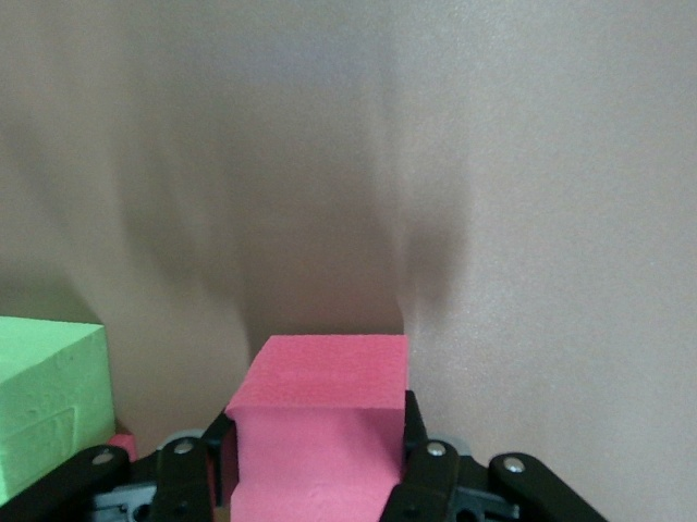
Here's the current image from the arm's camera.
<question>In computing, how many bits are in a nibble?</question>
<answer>four bits</answer>
<question>the depth at the spot at pixel (x=114, y=123)? Answer in a sentence.</question>
<answer>The spot at pixel (x=114, y=123) is at a depth of 18 cm.</answer>
<question>From the camera's point of view, is the pinkish-red block at (x=328, y=375) or the spot at pixel (x=625, y=499) farther away? Answer in a sentence.</question>
<answer>When the spot at pixel (x=625, y=499) and the pinkish-red block at (x=328, y=375) are compared by camera distance, the farther is the spot at pixel (x=625, y=499).</answer>
<question>Of the spot at pixel (x=135, y=447) and the spot at pixel (x=332, y=336), which has the smaller depth? Answer in a sentence.</question>
<answer>Looking at the spot at pixel (x=135, y=447) and the spot at pixel (x=332, y=336), what sits nearer the lens is the spot at pixel (x=332, y=336).</answer>
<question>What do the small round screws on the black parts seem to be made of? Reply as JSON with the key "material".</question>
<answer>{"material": "metal"}</answer>
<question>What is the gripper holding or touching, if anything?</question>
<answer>a pink block</answer>
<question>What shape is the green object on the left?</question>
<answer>a cube-like block</answer>
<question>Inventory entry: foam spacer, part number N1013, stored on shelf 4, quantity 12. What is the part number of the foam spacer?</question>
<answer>N1013</answer>
